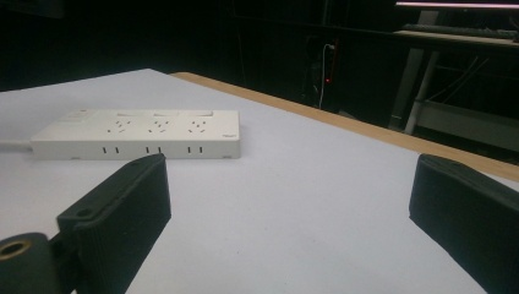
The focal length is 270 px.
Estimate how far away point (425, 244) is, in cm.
20.7
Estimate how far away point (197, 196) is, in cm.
24.4
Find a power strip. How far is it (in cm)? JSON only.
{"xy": [94, 134], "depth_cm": 29.2}
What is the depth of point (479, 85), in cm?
166.2
